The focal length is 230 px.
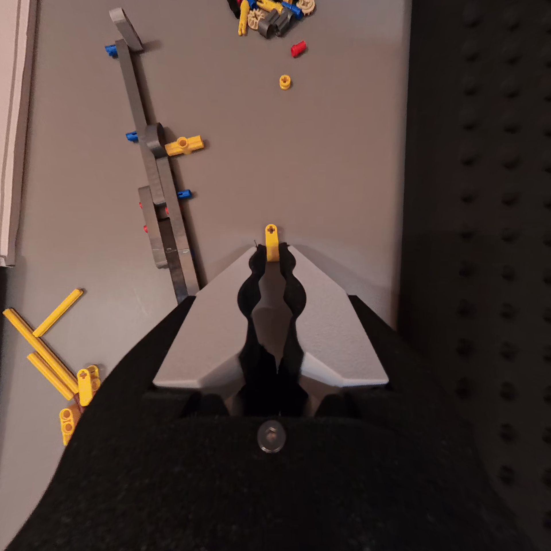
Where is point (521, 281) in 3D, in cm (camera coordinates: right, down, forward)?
(13.7, 0.4, 12.8)

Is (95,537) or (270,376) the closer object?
(95,537)

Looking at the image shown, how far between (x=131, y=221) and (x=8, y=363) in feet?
0.398

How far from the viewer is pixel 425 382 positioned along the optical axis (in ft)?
0.212

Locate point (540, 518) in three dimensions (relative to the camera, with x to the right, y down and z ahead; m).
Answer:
(0.138, 0.126, 0.120)

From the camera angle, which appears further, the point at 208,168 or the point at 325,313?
the point at 208,168

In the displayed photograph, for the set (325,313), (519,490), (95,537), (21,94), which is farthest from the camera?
(21,94)

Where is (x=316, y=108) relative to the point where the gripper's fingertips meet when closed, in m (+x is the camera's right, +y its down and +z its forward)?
(0.028, -0.100, 0.005)

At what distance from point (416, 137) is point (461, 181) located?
0.130 ft

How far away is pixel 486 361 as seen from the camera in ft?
0.414

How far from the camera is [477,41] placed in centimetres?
13.7

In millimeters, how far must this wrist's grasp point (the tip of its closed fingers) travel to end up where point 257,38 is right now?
152

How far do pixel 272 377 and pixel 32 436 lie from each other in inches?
6.18

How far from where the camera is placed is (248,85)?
0.160m

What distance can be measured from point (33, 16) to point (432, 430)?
0.321 metres

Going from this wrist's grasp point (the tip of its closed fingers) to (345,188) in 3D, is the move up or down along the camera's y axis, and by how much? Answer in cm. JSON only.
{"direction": "up", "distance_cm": 4.3}

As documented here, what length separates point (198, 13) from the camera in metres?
0.163

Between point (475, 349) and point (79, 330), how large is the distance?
239 mm

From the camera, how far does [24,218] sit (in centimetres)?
15.6

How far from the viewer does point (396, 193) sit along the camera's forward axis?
0.504 feet

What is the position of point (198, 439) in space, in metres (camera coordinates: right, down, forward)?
(-0.016, 0.035, 0.049)

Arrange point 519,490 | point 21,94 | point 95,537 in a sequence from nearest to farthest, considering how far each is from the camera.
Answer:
point 95,537
point 519,490
point 21,94

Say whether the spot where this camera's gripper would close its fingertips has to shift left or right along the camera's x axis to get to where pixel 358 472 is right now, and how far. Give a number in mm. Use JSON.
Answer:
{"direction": "right", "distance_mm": 16}

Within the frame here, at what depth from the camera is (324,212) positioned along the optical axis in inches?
6.05

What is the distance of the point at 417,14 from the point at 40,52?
0.261 m

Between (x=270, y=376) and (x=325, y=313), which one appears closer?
(x=325, y=313)

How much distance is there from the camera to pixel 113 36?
0.536 ft
